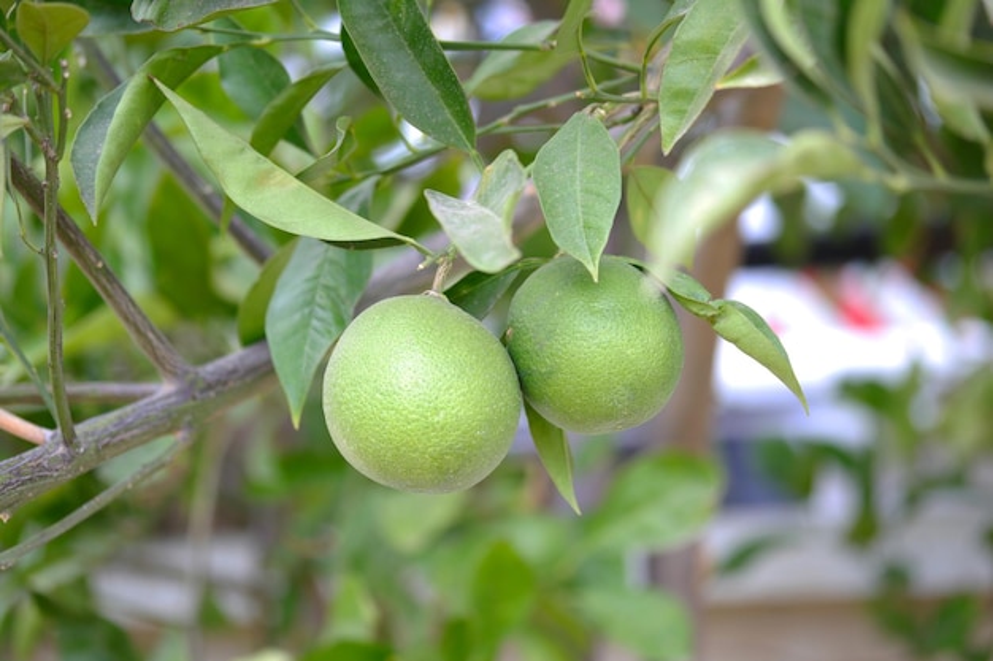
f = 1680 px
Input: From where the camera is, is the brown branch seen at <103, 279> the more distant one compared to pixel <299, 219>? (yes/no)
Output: yes
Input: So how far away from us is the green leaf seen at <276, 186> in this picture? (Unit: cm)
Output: about 50.1 centimeters
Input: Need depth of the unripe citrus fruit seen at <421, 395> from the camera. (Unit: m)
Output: about 0.510 meters
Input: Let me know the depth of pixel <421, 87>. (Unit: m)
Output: about 0.536 meters
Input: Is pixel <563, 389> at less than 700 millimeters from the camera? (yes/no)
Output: yes
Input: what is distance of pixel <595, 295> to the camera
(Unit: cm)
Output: about 52.9 centimeters
